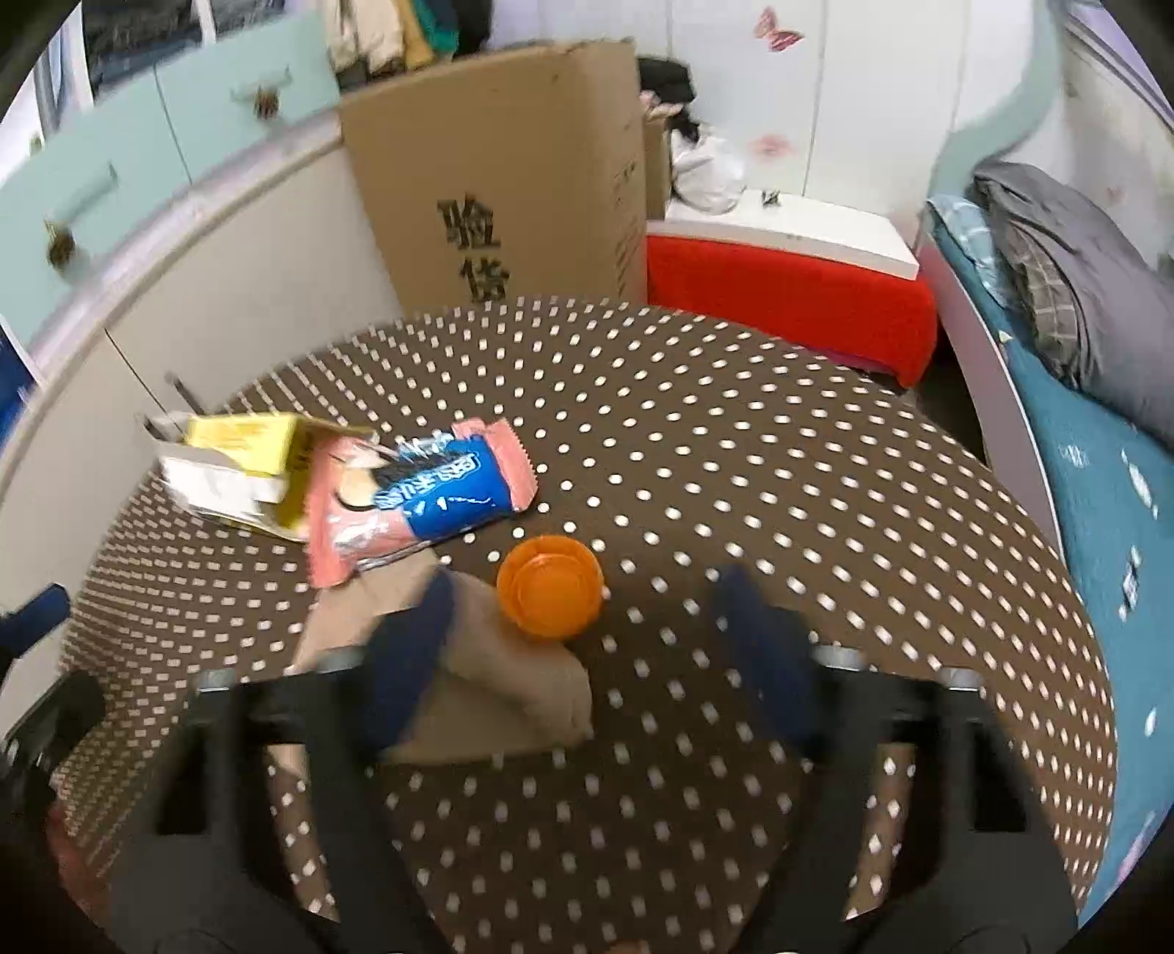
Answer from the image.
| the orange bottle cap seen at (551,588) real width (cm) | 3.1 |
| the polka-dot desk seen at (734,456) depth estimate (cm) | 15.3 |
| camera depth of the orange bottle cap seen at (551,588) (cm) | 12.0 |
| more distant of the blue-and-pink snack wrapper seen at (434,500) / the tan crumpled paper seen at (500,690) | blue-and-pink snack wrapper |
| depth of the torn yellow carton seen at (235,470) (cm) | 12.1 |
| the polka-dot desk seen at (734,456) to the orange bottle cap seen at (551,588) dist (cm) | 7.8 |
